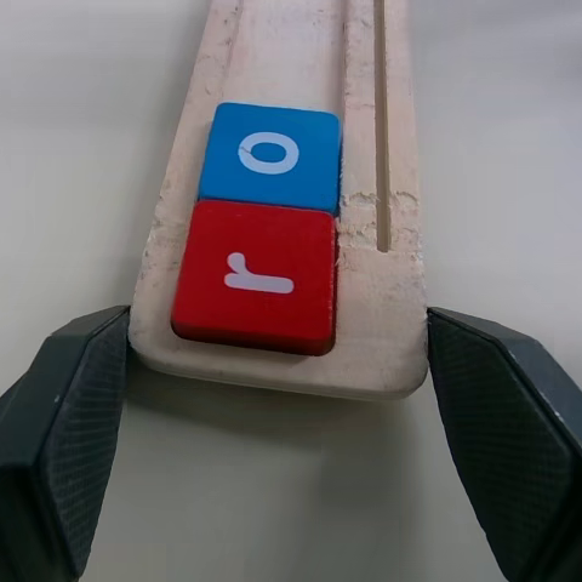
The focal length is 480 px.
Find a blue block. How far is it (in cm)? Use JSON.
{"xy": [269, 154], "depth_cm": 10.7}
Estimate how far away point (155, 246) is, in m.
0.104
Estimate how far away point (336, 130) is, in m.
0.111
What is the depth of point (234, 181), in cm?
10.3
